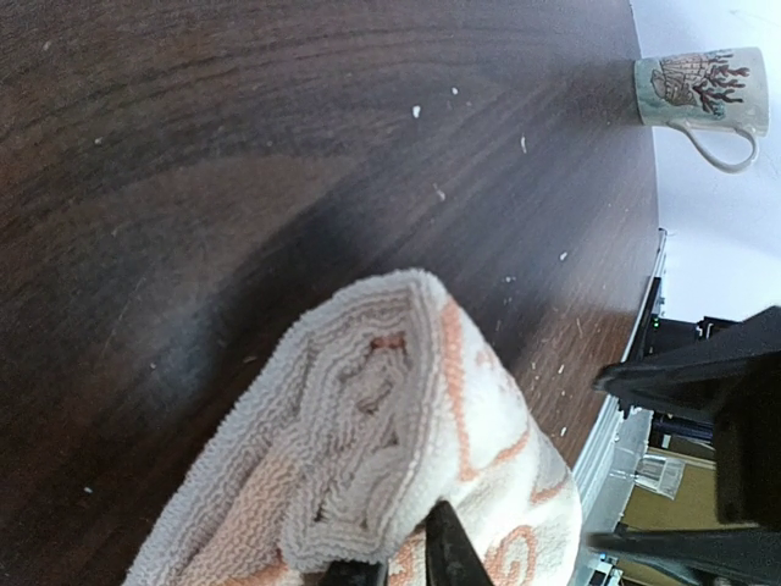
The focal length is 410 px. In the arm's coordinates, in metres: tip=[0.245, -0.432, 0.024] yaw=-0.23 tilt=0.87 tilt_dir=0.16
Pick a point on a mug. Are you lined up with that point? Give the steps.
Mug: at (702, 88)
Where the gripper would land, going straight down: (354, 490)
Offset right in the picture: about 0.356 m
Offset up in the picture: about 0.234 m
Picture right, in the arm's axes = (cos(yaw), sin(yaw)) = (cos(-0.23), sin(-0.23)) = (0.974, -0.228)
Picture up, in the arm's axes = (-sin(yaw), cos(yaw)) = (0.228, 0.974)
Move = offset right * picture right + offset up * picture up = 0.356 * (0.974, -0.228) + 0.234 * (0.228, 0.974) = (0.400, 0.147) m
Goal = tip + move = (0.245, -0.432) + (0.400, 0.147) = (0.645, -0.285) m
Distance to move = sqrt(0.400^2 + 0.147^2) = 0.426 m
Lined up (within 0.02 m)? 0.426 >= 0.02, so no
